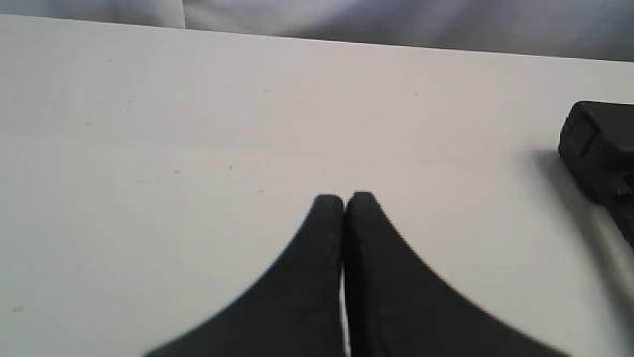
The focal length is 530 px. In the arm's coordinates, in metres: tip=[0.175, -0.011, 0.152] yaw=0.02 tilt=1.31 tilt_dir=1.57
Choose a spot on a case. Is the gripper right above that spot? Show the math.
Case: at (630, 162)
Going straight down, the gripper lands: below the image
Error right in the image ~ 0.236 m
Error up in the image ~ 0.232 m
Image right, in the arm's axes = (cos(yaw), sin(yaw)) = (cos(0.02), sin(0.02)) = (1.000, 0.020)
Image up, in the arm's axes = (-sin(yaw), cos(yaw)) = (-0.020, 1.000)
Move = error right * image right + error up * image up = 0.236 * (1.000, 0.020) + 0.232 * (-0.020, 1.000) = (0.231, 0.237) m
Target = tip + move = (0.175, -0.011) + (0.231, 0.237) = (0.406, 0.226) m
Distance to move = sqrt(0.231**2 + 0.237**2) = 0.331 m
Lined up (within 0.02 m)? 0.331 >= 0.02, so no
